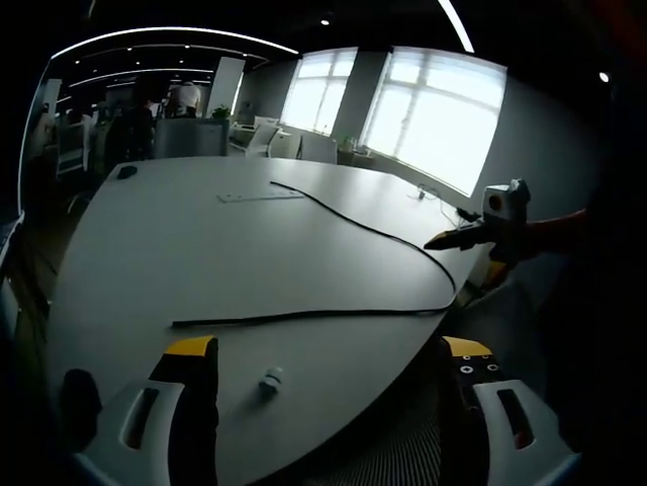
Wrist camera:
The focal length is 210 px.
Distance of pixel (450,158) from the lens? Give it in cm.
211.6
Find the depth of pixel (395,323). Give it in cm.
34.1
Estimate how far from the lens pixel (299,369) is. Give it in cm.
23.0
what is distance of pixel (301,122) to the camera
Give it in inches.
158.1
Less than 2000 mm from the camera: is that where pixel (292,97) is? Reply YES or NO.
NO
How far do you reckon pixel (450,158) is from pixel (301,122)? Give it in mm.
3200
